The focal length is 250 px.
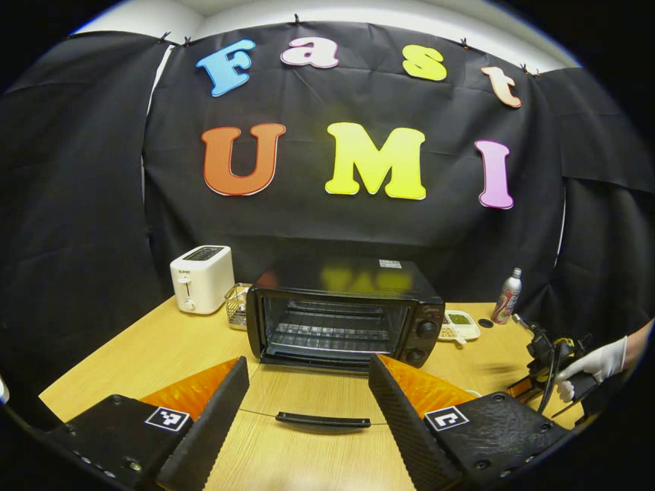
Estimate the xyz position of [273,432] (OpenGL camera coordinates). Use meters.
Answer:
(-0.073, -0.299, -0.239)

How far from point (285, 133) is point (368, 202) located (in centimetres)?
37.2

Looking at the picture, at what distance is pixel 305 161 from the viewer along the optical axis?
2.373 feet

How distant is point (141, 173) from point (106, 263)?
1.259 feet

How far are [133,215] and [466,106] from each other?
1.30m

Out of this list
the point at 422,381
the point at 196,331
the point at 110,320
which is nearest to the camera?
the point at 422,381

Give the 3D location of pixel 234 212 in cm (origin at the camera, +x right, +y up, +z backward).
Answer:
(-30.2, 12.5, -74.7)

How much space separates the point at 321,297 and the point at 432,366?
28.4cm

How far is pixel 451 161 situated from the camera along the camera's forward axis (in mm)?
711

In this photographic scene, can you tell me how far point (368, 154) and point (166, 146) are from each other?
73.1cm

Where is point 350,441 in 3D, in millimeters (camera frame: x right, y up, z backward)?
(39, -305, -229)

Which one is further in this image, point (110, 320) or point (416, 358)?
point (110, 320)

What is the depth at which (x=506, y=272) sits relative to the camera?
2.475ft

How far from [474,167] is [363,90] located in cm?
48.4

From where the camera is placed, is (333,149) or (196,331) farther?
(333,149)

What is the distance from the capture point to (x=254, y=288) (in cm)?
34.9

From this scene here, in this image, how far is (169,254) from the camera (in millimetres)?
773

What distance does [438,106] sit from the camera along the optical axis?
0.68 m

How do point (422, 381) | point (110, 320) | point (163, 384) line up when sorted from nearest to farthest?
point (422, 381), point (163, 384), point (110, 320)

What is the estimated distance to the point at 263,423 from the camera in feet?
0.83

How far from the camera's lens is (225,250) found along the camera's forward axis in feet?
2.07

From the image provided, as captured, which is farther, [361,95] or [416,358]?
[361,95]

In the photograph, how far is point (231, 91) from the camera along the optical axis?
0.68 m
